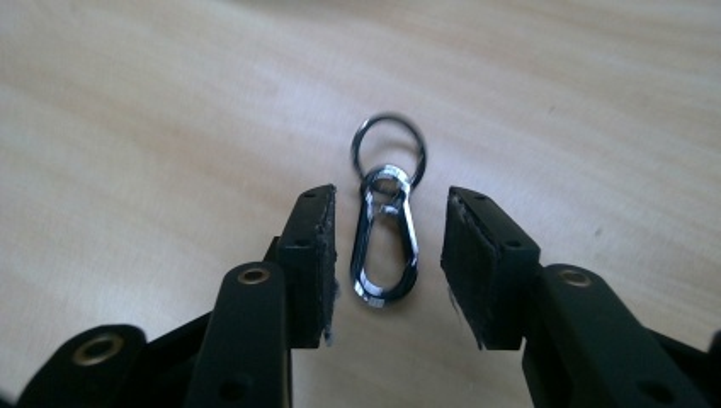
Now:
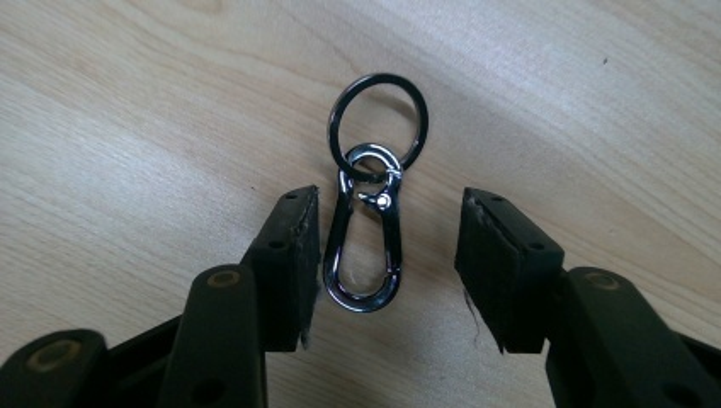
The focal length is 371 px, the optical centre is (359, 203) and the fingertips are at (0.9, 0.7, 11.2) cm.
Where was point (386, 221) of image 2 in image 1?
[400, 227]
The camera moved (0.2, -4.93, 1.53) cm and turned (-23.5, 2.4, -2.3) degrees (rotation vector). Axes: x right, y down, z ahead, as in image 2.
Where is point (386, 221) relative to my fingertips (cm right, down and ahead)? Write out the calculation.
Same point in image 1: (400, 227)
Lens distortion: small
With the camera's turn undone = (400, 227) rotated by (23.5, -2.4, 2.3) degrees = (388, 71)
Parallax in y = 71 − 221 = -150 px
Pixels from centre = 71 − 203 = -132 px
Depth = (focal length × move down − pixels from centre × move ahead) ÷ parallax = (371 × (-4.93) − (-132) × 1.53) ÷ (-150) = (-1829.03 − (-201.96)) ÷ (-150) = -1627.07 ÷ (-150) = 10.8 cm
Right of the camera = (x − centre x) × depth ÷ focal length = (386 − 359) × 10.8 ÷ 371 = 0.8 cm
Down from the camera = (y − centre y) × depth ÷ focal length = (221 − 203) × 10.8 ÷ 371 = 0.5 cm
Offset = (right, down, depth) − fingertips = (0.8, 0.5, 10.8) − (0.9, 0.7, 11.2) = (-0.1, -0.2, -0.4) cm
Would closing now pinch that exact spot? yes
